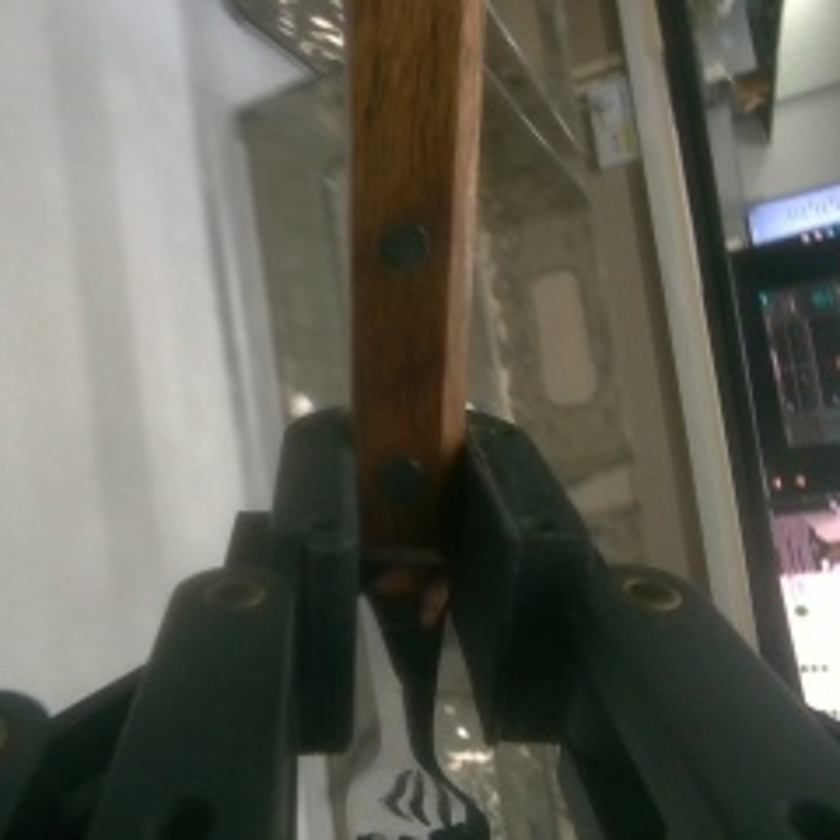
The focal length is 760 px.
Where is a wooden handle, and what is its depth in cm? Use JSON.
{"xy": [411, 36], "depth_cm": 7.7}
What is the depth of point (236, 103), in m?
0.27
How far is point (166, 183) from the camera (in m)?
0.23
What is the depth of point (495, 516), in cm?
8.1
